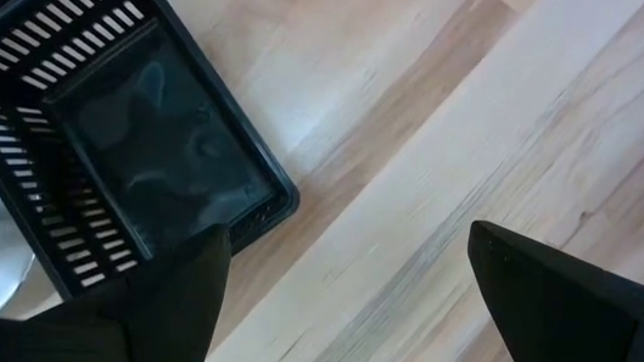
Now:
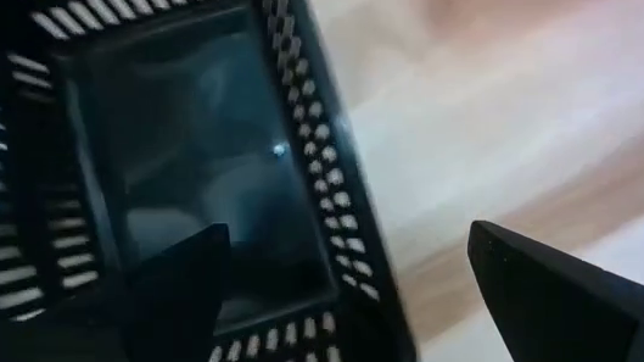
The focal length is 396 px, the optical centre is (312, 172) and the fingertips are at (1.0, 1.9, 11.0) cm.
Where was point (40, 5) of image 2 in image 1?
[24, 69]
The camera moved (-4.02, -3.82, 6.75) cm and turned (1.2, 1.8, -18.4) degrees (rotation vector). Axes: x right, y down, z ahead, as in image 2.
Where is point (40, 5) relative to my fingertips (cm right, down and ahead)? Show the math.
In image 1: (24, 69)
Lens distortion: small
Corrected for the turn = (24, 69) rotated by (-1.2, -1.8, 18.4) degrees = (54, -13)
Shift in y = -13 - 5 = -18 px
Pixels from centre = -13 - 172 = -185 px
Depth = (focal length * move down - pixels from centre * move ahead) / shift = (396 * (-3.82) - (-185) * 6.75) / (-18) = (-1512.72 - (-1248.75)) / (-18) = -263.97 / (-18) = 14.7 cm
Right of the camera ~ -10.2 cm
Down from the camera ~ -6.3 cm
Offset = (right, down, depth) - fingertips = (-10.2, -6.3, 14.7) - (1.0, 1.9, 11.0) = (-11.2, -8.2, 3.7) cm
Between the fingers? no
